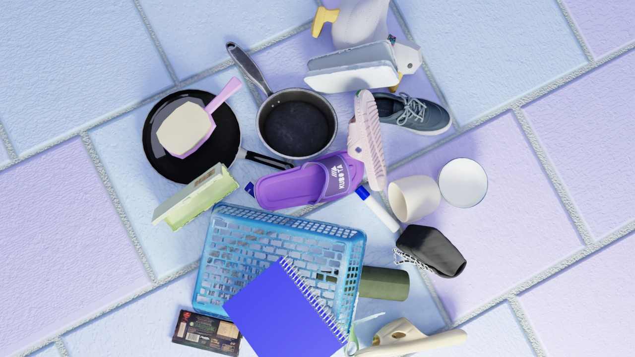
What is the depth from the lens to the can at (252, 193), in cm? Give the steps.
Opposite edges: (251, 179), (274, 211)
Real span across the line of sight ≈ 9.1 cm
Span in the image = √((274 − 251)² + (211 − 179)²) = 39 px
Focal length ≈ 460 px
Depth = focal length × real span ÷ span in the image = 460 × 9.1 ÷ 39 = 107.3 cm
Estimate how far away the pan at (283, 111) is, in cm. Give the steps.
Opposite edges: (226, 50), (336, 117)
Real span across the line of sight ≈ 30.2 cm
Span in the image = √((336 − 226)² + (117 − 50)²) = 129 px
Depth = focal length × real span ÷ span in the image = 460 × 30.2 ÷ 129 = 107.7 cm
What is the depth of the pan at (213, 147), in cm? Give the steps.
Opposite edges: (144, 124), (293, 166)
Real span across the line of sight ≈ 35.9 cm
Span in the image = √((293 − 144)² + (166 − 124)²) = 155 px
Depth = focal length × real span ÷ span in the image = 460 × 35.9 ÷ 155 = 106.5 cm
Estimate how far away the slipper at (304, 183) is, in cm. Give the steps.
Opposite edges: (257, 202), (364, 165)
Real span across the line of sight ≈ 25.1 cm
Span in the image = √((364 − 257)² + (202 − 165)²) = 113 px
Depth = focal length × real span ÷ span in the image = 460 × 25.1 ÷ 113 = 102.2 cm
